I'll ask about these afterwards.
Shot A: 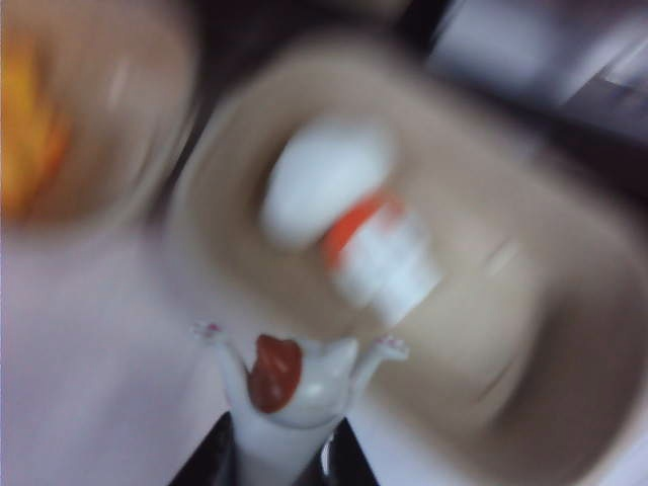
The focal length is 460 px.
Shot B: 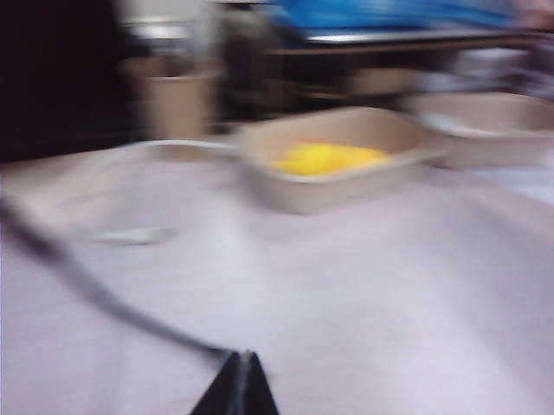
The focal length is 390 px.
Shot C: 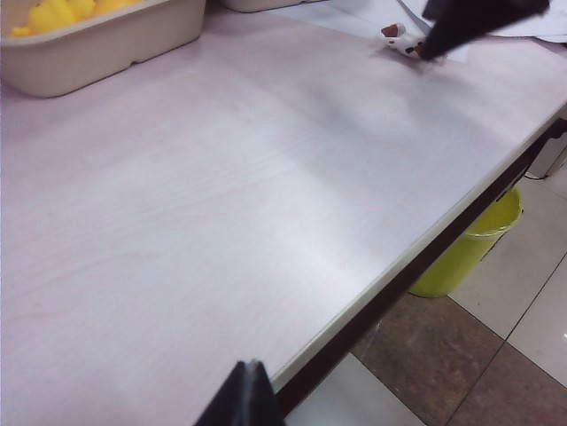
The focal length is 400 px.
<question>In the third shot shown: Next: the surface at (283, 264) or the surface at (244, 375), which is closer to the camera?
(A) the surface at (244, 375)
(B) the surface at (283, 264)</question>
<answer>A</answer>
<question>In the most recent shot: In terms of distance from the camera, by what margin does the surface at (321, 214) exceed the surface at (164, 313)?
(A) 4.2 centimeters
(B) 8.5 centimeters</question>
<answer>A</answer>
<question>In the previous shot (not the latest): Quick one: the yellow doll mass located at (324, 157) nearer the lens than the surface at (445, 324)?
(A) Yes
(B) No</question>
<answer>B</answer>
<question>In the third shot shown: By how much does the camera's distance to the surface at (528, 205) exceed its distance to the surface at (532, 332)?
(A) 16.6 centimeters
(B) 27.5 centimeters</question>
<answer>B</answer>
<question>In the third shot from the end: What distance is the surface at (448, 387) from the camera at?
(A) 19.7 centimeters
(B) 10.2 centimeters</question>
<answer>A</answer>
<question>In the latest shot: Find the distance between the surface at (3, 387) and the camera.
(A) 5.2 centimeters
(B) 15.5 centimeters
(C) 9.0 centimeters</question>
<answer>B</answer>
